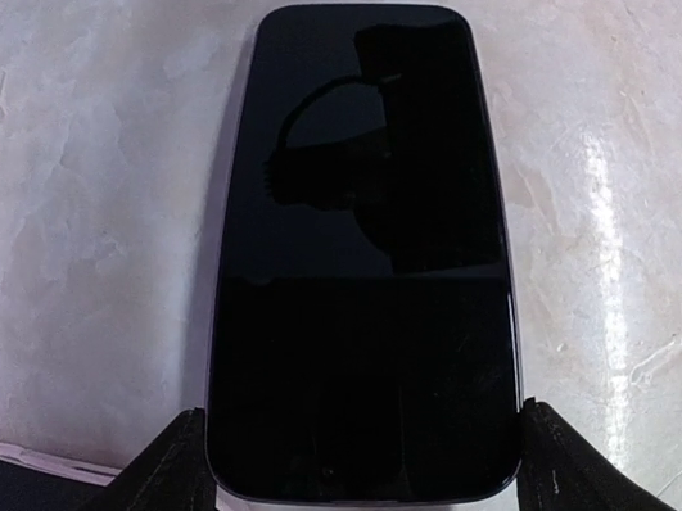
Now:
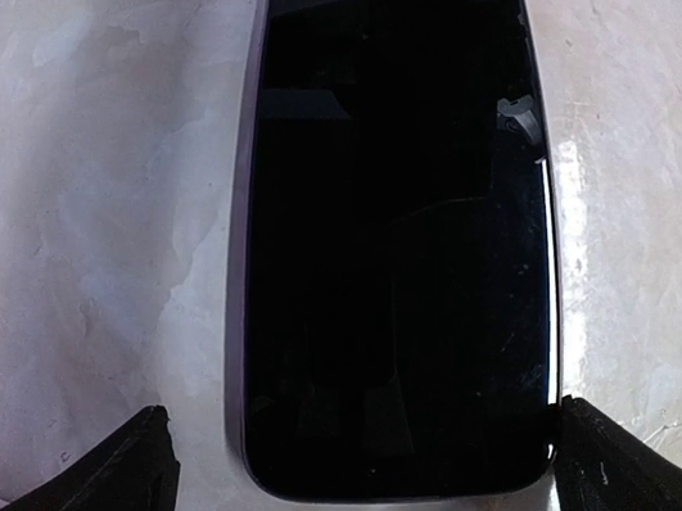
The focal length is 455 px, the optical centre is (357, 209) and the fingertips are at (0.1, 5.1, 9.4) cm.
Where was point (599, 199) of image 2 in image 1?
[652, 155]
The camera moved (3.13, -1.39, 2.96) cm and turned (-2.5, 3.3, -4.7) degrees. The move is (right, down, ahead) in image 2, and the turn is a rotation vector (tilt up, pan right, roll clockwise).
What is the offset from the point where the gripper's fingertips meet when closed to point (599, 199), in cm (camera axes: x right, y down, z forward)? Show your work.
Same point in image 1: (652, 155)
Lens distortion: too large to triangulate
Depth ≈ 10.8 cm
Right of the camera ≈ 6.4 cm
Down from the camera ≈ -0.3 cm
From the fingertips = (right, down, depth) - fingertips = (6.4, -0.3, 10.8) - (0.1, 5.1, 9.4) = (6.3, -5.4, 1.4) cm
Between the fingers? no
